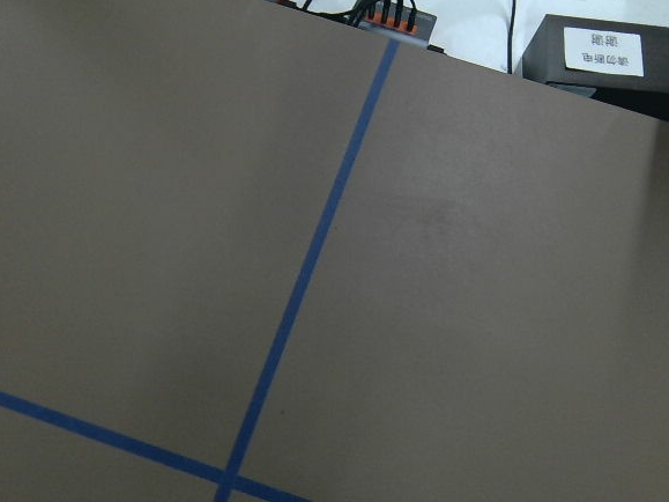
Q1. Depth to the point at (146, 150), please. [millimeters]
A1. 460 millimetres.

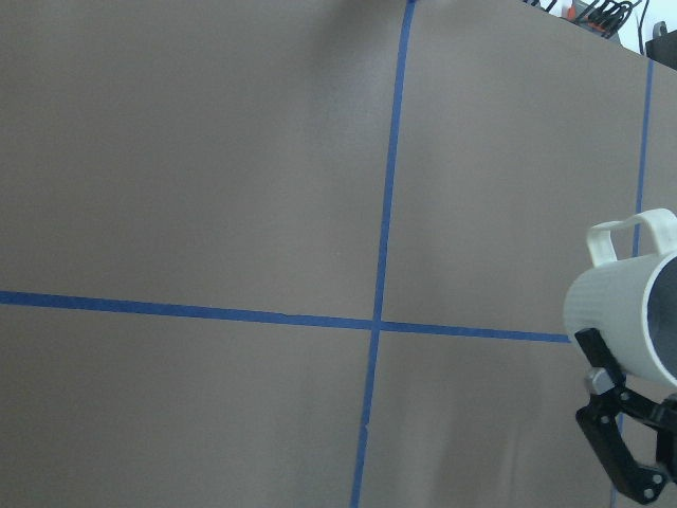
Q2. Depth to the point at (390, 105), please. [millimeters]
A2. 517 millimetres.

